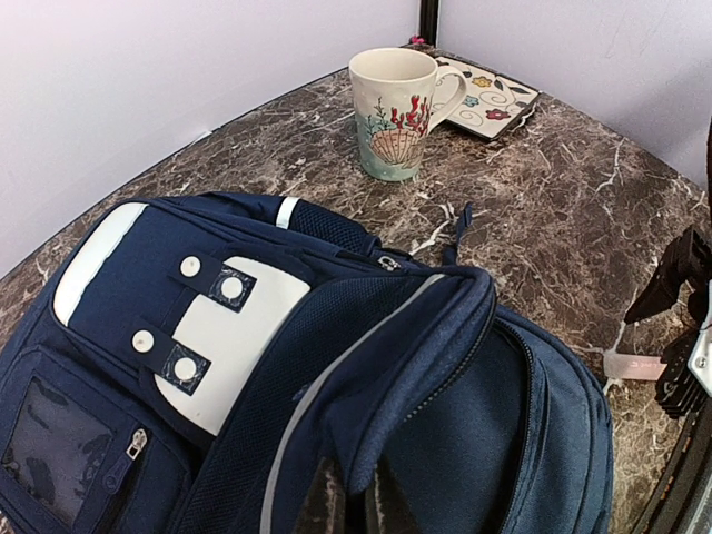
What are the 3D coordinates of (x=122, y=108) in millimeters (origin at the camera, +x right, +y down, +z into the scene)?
(-312, -223, 441)

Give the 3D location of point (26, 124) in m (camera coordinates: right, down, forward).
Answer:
(-0.409, -0.184, 0.344)

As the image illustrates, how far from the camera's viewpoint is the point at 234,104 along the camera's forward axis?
1.879ft

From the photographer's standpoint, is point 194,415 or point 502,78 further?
point 502,78

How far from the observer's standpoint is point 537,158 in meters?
0.468

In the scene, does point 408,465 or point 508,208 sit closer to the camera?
point 408,465

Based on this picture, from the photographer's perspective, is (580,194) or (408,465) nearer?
(408,465)

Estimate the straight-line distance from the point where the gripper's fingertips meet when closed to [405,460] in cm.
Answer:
9.5

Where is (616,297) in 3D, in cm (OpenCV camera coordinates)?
(28.5, 3.1, 33.3)

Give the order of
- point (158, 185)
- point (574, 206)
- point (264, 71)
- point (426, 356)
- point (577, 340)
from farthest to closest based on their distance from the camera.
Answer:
point (264, 71), point (158, 185), point (574, 206), point (577, 340), point (426, 356)

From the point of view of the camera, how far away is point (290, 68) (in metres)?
0.606

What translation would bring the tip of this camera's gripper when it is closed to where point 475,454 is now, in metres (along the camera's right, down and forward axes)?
(0.062, 0.039, 0.077)

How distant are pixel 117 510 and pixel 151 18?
540 mm

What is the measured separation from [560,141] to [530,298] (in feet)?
0.991

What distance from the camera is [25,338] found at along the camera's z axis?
0.705ft

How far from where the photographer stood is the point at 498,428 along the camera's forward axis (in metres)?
0.172

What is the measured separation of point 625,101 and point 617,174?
0.209m

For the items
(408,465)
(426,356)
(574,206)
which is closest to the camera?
(426,356)

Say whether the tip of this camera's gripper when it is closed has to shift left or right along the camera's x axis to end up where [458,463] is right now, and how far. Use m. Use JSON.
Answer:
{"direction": "right", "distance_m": 0.054}

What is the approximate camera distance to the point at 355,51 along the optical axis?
2.236 ft

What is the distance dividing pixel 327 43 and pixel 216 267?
1.845ft

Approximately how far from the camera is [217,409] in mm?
204

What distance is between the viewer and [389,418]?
91mm

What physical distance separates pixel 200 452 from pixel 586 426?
214 mm

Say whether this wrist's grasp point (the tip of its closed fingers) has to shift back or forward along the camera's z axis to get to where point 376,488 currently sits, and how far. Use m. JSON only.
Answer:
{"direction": "back", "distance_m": 0.020}

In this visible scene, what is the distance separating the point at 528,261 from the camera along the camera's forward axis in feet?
1.206

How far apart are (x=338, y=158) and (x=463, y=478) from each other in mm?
409
